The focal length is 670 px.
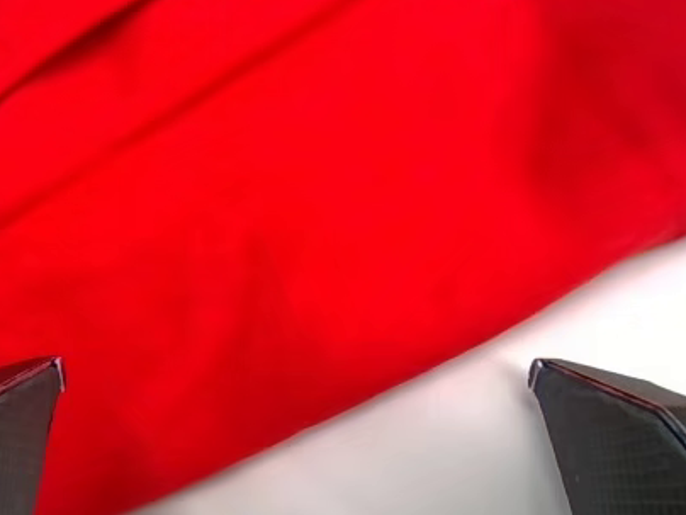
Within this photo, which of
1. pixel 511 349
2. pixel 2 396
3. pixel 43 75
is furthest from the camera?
pixel 43 75

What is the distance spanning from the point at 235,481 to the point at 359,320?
0.115 ft

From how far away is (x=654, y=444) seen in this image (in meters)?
0.074

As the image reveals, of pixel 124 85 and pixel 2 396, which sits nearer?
pixel 2 396

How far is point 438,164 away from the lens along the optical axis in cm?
11.8

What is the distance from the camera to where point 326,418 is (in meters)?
0.110

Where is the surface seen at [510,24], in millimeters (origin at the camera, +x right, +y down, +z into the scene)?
(29, -41, 124)

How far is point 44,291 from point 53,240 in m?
0.011

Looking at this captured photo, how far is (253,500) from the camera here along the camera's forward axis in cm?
10.9

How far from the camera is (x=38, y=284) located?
0.435 ft

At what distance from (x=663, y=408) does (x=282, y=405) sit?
0.058 meters

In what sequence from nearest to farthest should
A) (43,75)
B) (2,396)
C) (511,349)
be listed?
(2,396)
(511,349)
(43,75)

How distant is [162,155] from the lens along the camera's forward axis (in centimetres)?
13.6

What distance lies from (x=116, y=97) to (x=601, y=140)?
9.8cm

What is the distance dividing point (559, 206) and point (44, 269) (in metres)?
0.100

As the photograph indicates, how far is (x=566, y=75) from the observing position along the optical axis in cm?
11.8

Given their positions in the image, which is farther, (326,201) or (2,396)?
(326,201)

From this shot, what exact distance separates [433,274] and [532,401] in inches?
0.99

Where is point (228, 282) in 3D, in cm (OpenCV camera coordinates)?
(-2.1, 0.5, 11.9)

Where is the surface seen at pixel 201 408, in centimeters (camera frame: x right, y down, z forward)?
(-2.5, 2.7, 11.3)

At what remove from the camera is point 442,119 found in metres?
0.122

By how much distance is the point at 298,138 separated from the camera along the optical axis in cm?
12.8

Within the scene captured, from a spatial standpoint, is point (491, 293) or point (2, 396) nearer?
point (2, 396)
